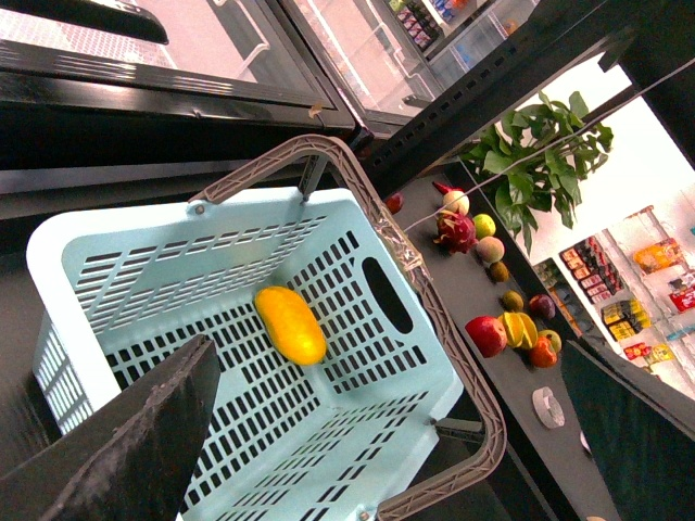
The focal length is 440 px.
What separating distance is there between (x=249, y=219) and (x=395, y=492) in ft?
0.862

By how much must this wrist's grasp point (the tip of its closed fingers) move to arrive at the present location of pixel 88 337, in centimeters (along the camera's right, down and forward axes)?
(-15.7, 2.2, 14.2)

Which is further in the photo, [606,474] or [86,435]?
[606,474]

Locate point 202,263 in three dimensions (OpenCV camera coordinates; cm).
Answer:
(-14.1, -0.3, 42.2)

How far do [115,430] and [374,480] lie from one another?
1.081ft

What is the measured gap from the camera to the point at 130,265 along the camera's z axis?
0.336m

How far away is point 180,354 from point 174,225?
26.5 centimetres

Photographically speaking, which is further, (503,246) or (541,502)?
(503,246)

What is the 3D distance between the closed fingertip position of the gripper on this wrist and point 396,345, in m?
0.460

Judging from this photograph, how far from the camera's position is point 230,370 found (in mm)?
525

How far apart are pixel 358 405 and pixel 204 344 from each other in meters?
0.518

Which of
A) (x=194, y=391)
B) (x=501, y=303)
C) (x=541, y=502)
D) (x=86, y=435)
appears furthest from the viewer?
(x=501, y=303)

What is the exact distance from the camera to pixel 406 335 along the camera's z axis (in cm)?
54.5

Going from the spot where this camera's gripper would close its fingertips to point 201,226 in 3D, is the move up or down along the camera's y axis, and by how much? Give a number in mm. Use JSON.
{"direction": "up", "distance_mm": 51}

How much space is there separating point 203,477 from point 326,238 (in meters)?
0.306

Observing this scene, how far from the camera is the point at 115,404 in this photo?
7.3 centimetres

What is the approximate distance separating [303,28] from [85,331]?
769mm

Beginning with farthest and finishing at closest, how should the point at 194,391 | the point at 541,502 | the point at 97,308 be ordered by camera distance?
1. the point at 541,502
2. the point at 97,308
3. the point at 194,391

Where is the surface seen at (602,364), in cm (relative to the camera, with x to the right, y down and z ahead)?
(5.2, 2.0, 8.7)

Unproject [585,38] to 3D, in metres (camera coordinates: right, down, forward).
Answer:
(0.328, -0.314, 0.592)

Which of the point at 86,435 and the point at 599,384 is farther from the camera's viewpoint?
the point at 599,384

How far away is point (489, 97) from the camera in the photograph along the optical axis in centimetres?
68.2

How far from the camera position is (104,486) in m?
0.061

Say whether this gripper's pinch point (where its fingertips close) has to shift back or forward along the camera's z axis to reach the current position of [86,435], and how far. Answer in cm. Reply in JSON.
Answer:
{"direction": "back", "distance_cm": 3.6}

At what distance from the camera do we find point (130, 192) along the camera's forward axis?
1.537 feet

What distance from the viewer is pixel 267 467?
0.498 m

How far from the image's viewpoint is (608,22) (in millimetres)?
572
